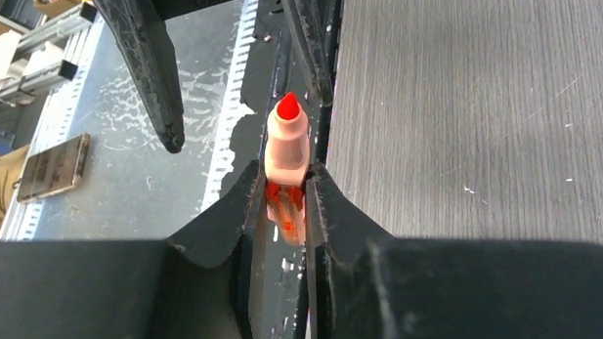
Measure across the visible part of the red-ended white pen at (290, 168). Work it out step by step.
Physical size ≈ 1.2 cm
Opposite edges: (265, 167), (307, 169)
Size in the image = √((307 − 265)² + (169 − 167)²) = 42 px
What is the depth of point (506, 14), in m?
0.308
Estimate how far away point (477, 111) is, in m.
0.295
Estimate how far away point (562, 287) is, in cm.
3.1
